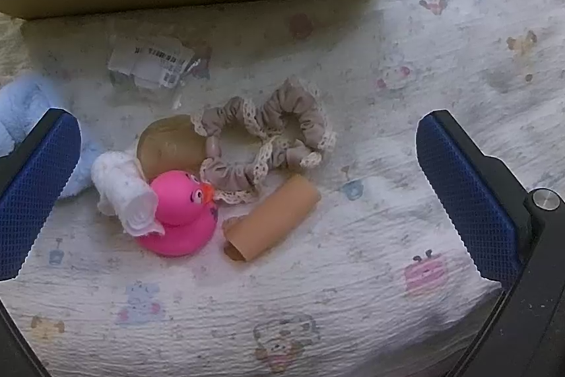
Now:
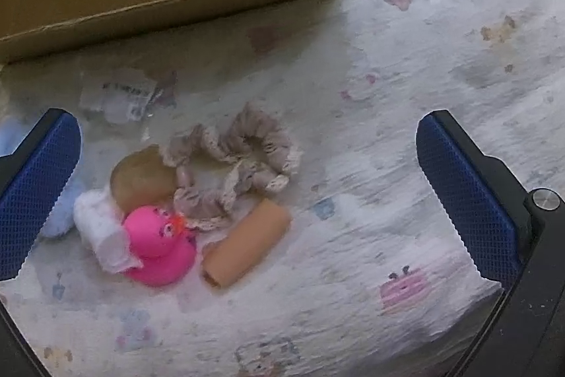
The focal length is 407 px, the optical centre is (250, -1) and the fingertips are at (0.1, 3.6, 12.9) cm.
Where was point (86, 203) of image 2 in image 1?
[109, 162]
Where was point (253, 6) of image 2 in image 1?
out of view
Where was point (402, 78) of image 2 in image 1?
[434, 74]
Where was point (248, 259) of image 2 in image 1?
[273, 235]
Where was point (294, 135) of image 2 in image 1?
[329, 117]
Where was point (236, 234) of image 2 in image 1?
[261, 210]
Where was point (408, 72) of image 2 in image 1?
[440, 69]
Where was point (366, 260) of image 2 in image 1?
[393, 241]
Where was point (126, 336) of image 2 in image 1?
[130, 309]
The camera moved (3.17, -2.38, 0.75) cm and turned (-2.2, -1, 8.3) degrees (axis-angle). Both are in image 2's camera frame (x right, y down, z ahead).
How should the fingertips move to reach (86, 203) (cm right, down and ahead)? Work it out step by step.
Match in image 1: (109, 162)
Lens distortion: too large to triangulate
Estimated depth ≈ 19.0 cm
Right of the camera ≈ -9.0 cm
Down from the camera ≈ 11.2 cm
From the fingertips = (right, down, depth) - fingertips = (-9.0, 11.2, 19.0) - (0.1, 3.6, 12.9) = (-9.1, 7.6, 6.1) cm
Is that point where the fingertips would close? no
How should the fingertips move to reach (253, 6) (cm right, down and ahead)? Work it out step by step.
Match in image 1: out of view, so can't triangulate
Estimated depth ≈ 26.1 cm
Right of the camera = (x - centre x) · depth / focal length = (253 - 250) · 26.1 / 407 = 0.2 cm
Down from the camera = (y - centre y) · depth / focal length = (6 - (-1)) · 26.1 / 407 = 0.4 cm
From the fingertips = (right, down, depth) - fingertips = (0.2, 0.4, 26.1) - (0.1, 3.6, 12.9) = (0.1, -3.2, 13.2) cm
Is that point where the fingertips would close? no
